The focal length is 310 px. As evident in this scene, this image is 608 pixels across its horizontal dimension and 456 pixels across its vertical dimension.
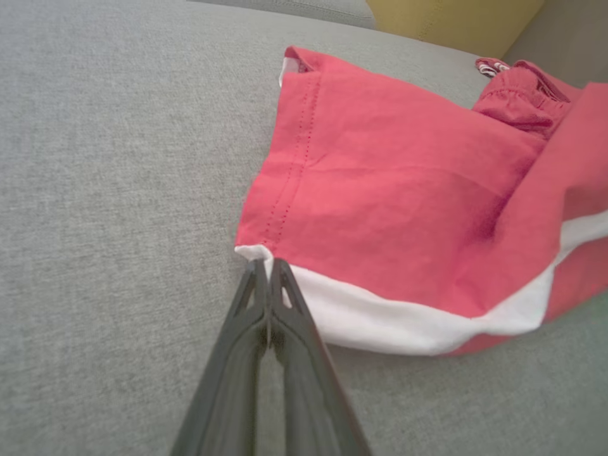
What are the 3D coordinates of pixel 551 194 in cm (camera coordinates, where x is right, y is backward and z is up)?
(10.4, -14.0, 1.4)

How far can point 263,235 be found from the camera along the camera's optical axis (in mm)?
118

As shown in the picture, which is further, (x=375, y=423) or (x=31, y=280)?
(x=375, y=423)

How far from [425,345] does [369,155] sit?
8.2cm

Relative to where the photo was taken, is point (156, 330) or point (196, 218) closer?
point (156, 330)

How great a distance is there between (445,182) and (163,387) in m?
0.135

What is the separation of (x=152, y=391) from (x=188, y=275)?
4.0cm

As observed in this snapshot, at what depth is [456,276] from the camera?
14.7 cm

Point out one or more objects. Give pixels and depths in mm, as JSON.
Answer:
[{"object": "garment", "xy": [401, 190], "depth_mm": 134}]

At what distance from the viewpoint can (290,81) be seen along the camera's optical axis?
5.91 inches

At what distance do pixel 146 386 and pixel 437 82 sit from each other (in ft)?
1.115

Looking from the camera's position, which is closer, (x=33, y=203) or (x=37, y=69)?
(x=33, y=203)

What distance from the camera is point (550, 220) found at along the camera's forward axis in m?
0.138

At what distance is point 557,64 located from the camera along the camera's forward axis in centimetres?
71.5

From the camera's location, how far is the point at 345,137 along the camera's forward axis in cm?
14.6

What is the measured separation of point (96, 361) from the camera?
8.6cm

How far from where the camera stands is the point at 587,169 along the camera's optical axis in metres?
0.141

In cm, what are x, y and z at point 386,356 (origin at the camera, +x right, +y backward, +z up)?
(3.3, -12.6, -5.2)
